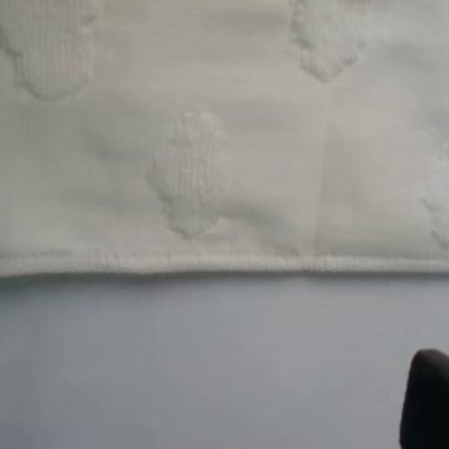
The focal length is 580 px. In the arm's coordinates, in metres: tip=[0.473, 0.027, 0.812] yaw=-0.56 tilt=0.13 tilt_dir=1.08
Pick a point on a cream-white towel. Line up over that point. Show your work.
Cream-white towel: pixel (135, 132)
Where the gripper would land: (166, 252)
Error right in the picture ≈ -0.011 m
Error up in the picture ≈ 0.039 m
Picture right, in the arm's axes = (cos(yaw), sin(yaw)) = (cos(-0.56), sin(-0.56)) = (0.847, -0.531)
Picture up, in the arm's axes = (-sin(yaw), cos(yaw)) = (0.531, 0.847)
Move = error right × picture right + error up × picture up = -0.011 × (0.847, -0.531) + 0.039 × (0.531, 0.847) = (0.011, 0.039) m
Goal = tip + move = (0.473, 0.027) + (0.011, 0.039) = (0.484, 0.066) m
Distance to move = √(0.011² + 0.039²) = 0.041 m
Already lined up (within 0.02 m)? 0.041 ≥ 0.02, so no
